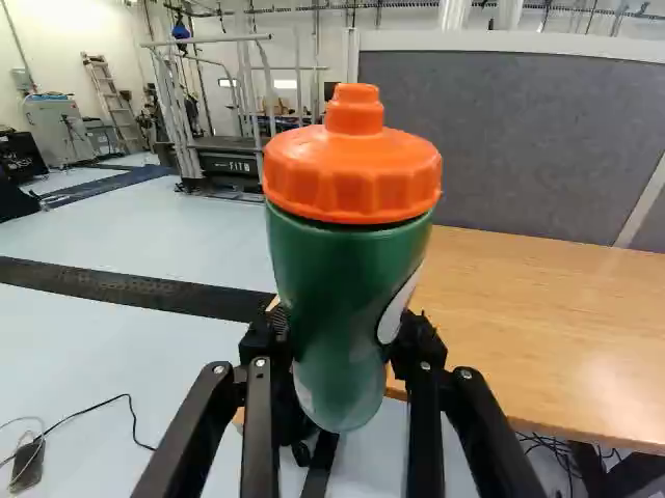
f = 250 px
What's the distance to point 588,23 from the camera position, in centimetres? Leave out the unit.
358.9
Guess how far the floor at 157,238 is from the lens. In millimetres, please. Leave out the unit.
2210
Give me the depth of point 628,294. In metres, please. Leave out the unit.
0.478
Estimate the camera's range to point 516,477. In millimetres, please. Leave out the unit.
80
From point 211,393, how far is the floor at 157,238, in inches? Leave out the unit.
104.6
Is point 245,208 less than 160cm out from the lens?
no
